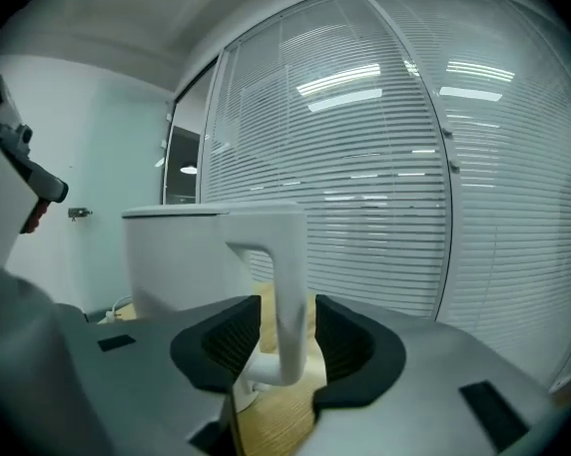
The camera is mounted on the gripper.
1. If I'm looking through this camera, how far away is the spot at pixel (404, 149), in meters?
About 0.339 m from the camera.
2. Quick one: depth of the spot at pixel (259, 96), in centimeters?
Approximately 60.4 cm.
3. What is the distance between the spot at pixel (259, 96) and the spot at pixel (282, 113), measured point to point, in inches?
Looks like 8.7 in.
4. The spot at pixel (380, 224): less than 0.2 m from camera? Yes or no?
no
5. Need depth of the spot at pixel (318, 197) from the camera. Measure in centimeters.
It's about 49.2 cm away.
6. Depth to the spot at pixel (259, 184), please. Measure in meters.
Its depth is about 0.621 m.
